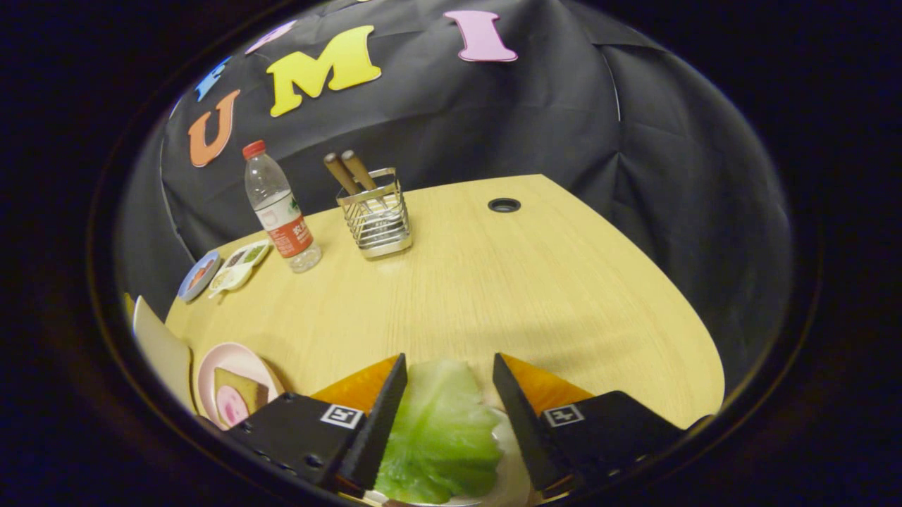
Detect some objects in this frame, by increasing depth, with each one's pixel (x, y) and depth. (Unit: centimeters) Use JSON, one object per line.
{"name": "wooden handled utensil", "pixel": [331, 160], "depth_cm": 16.8}
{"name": "wooden handled utensil", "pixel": [352, 162], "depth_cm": 18.2}

